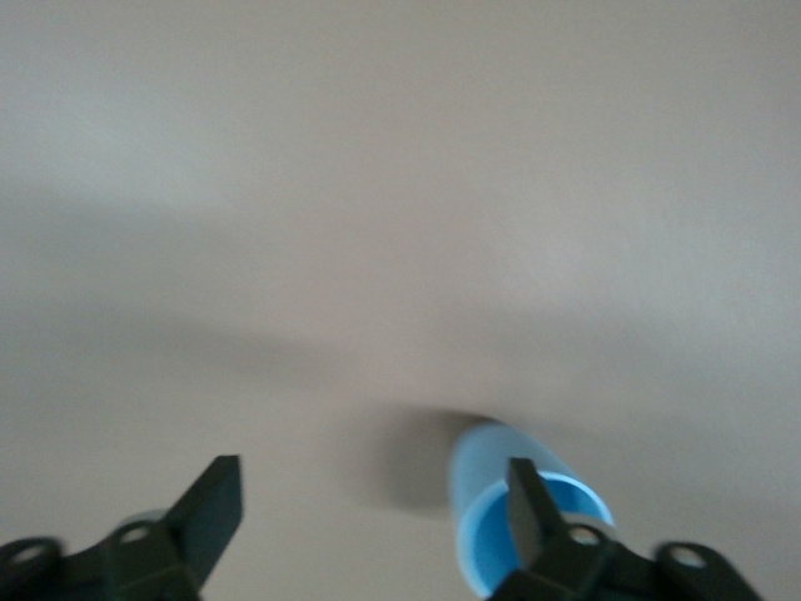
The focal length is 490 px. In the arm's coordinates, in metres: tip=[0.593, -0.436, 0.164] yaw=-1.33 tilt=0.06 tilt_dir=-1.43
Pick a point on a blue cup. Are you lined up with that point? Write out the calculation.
Blue cup: pixel (484, 450)
Spot straight below the gripper: (375, 378)
Error right in the picture ≈ 0.062 m
Error up in the picture ≈ -0.031 m
Picture right, in the arm's axes = (cos(yaw), sin(yaw)) = (cos(-1.33), sin(-1.33)) = (0.238, -0.971)
Picture up, in the arm's axes = (-sin(yaw), cos(yaw)) = (0.971, 0.238)
Move = error right · picture right + error up · picture up = 0.062 · (0.238, -0.971) + (-0.031) · (0.971, 0.238) = (-0.015, -0.068) m
Target = tip + move = (0.593, -0.436) + (-0.015, -0.068) = (0.578, -0.504) m
Length of the move = √((-0.015)² + (-0.068)²) = 0.070 m
Lined up (within 0.02 m)? 0.070 ≥ 0.02, so no
